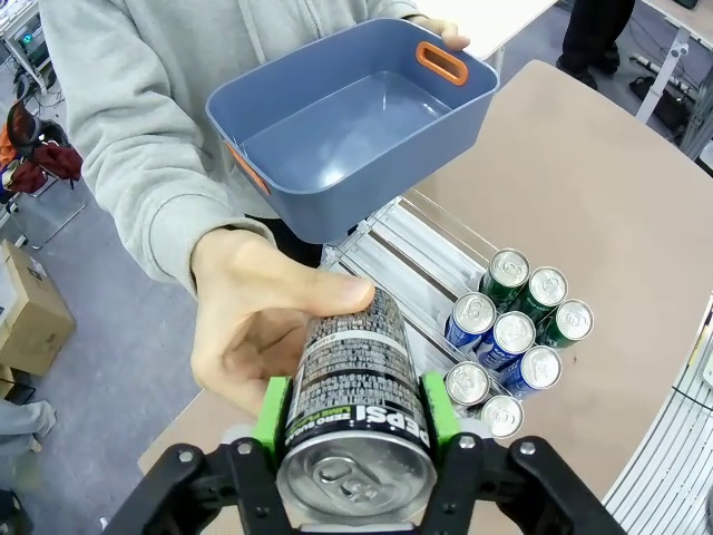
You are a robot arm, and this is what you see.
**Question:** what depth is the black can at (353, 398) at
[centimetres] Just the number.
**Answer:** 11.3

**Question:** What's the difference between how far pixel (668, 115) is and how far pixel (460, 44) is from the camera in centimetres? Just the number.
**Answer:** 135.9

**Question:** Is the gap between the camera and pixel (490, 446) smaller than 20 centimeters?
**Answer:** yes

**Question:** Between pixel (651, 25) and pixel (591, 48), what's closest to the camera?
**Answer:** pixel (591, 48)

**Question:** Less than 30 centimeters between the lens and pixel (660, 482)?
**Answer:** no

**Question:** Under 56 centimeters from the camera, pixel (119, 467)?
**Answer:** no

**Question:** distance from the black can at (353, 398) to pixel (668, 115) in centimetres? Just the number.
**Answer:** 267.8

